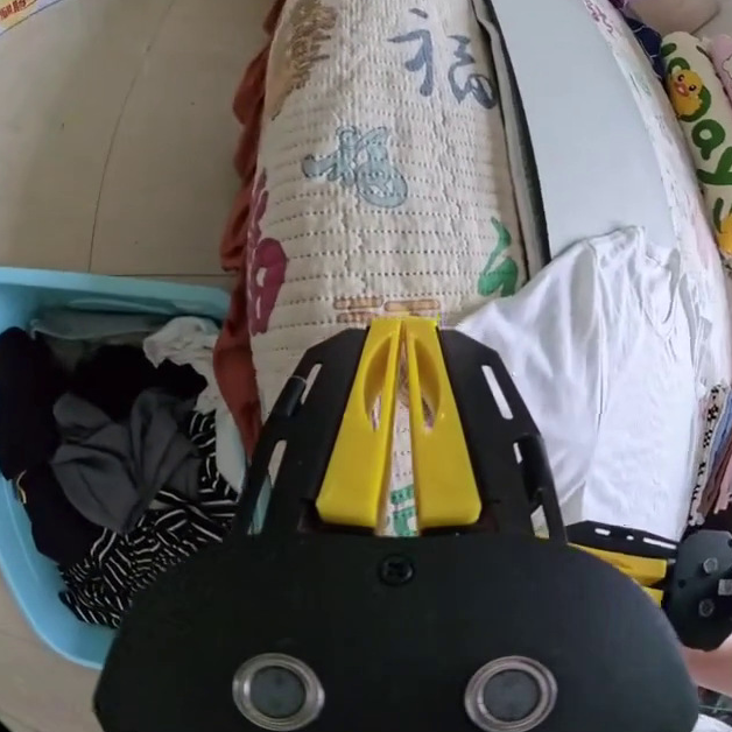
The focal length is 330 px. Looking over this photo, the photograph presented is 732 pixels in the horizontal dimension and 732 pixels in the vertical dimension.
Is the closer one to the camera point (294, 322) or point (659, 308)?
point (294, 322)

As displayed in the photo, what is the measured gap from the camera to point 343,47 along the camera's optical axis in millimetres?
167

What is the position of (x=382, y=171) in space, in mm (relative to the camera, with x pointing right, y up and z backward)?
(9, 122, -183)

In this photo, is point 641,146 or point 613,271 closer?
point 613,271

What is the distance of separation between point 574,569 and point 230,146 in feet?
2.313

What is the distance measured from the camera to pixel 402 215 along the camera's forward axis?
0.186 meters

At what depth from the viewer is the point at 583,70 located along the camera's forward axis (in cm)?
26.2

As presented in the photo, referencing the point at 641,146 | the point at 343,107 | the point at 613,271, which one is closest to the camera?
the point at 343,107

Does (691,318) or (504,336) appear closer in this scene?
(504,336)

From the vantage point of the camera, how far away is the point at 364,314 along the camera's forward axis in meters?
0.184

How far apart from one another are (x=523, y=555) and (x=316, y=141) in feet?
0.735

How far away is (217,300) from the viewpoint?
306 mm

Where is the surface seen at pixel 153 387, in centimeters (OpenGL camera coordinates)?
(-28.9, -3.8, -39.9)

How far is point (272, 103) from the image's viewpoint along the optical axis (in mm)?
201

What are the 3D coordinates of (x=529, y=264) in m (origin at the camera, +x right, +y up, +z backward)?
(0.122, 0.074, -0.216)

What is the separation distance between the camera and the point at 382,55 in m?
0.174

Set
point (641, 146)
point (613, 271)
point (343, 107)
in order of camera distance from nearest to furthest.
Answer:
point (343, 107), point (613, 271), point (641, 146)

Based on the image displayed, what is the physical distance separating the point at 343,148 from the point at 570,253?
0.187 m

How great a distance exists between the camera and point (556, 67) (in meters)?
0.229

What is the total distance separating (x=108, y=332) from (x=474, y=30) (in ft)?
1.775

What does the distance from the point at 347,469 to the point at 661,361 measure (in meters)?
0.431

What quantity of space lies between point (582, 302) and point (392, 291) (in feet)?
0.512

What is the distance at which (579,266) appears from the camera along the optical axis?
0.215m
